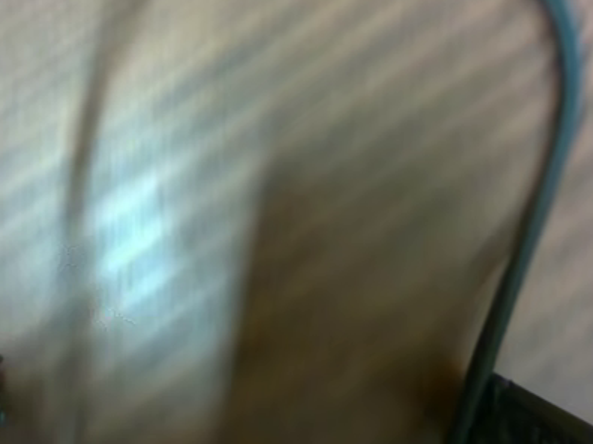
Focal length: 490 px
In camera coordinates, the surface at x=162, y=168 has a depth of 0.097 meters.
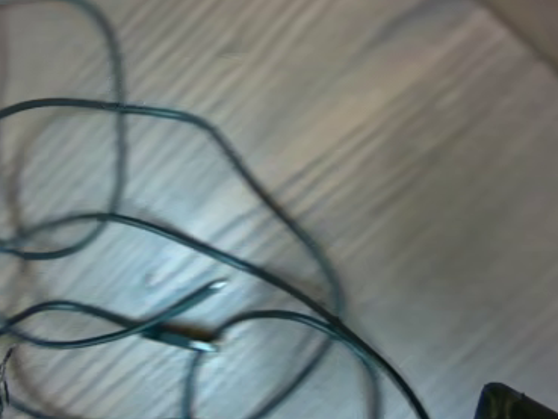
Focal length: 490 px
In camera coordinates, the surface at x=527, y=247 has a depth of 0.296 meters.
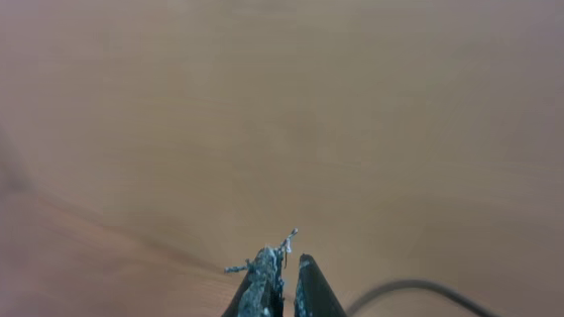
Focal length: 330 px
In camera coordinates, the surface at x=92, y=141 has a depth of 0.587 meters.
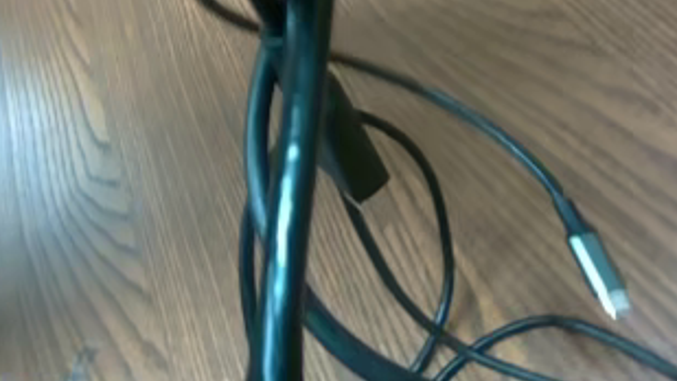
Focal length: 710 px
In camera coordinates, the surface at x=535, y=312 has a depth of 0.329 meters.
